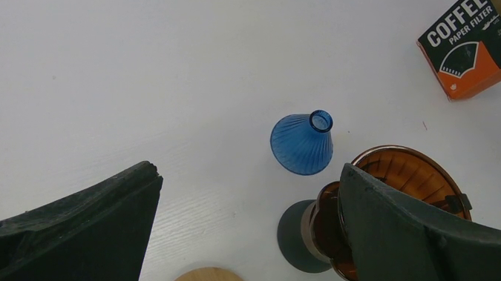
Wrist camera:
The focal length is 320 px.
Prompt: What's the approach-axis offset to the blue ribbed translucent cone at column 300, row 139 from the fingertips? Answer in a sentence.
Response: The remaining forward travel before the fingers are even with the blue ribbed translucent cone at column 300, row 139 is 0.177 meters.

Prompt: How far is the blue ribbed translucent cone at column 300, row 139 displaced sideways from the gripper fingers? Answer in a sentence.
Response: To be in line with the blue ribbed translucent cone at column 300, row 139, the fingertips should slide 0.059 meters to the right.

